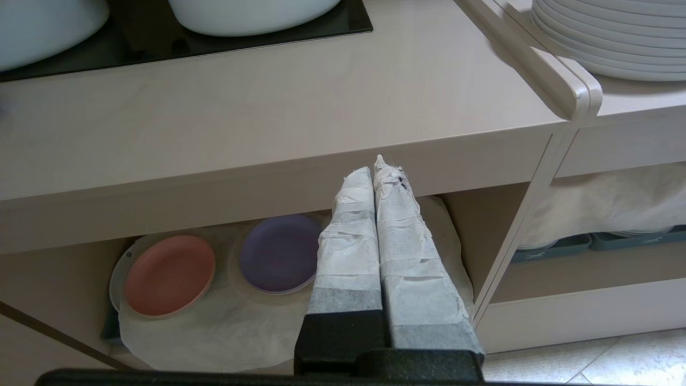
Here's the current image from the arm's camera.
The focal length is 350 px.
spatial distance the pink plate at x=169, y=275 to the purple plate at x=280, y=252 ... 24.6 cm.
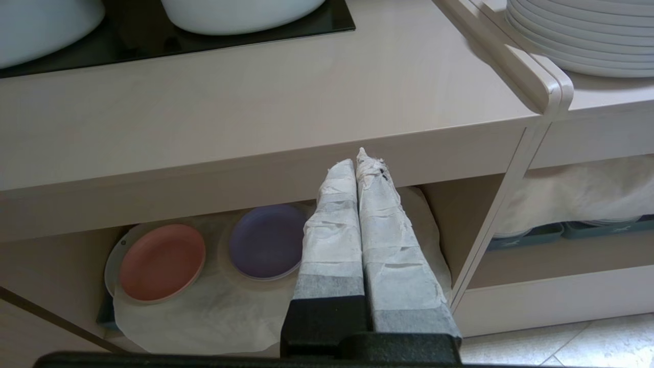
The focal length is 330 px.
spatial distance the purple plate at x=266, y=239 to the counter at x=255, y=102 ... 42.0 cm.
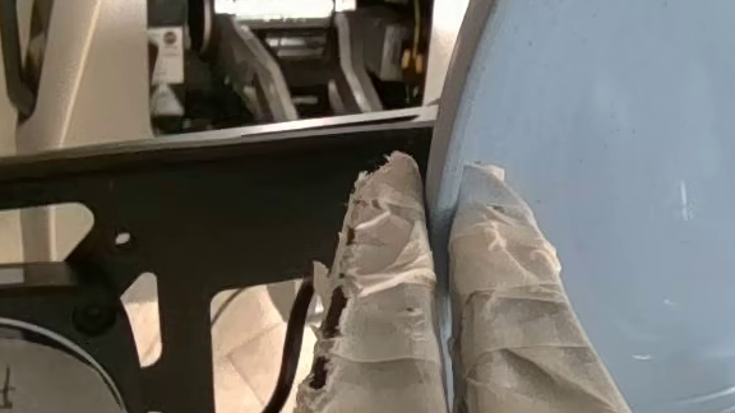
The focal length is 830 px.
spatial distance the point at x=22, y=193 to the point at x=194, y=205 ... 5.7 cm.
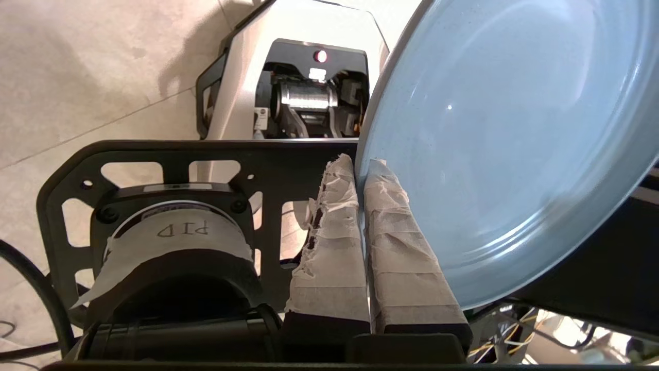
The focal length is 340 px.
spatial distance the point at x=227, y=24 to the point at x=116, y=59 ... 31.3 cm.
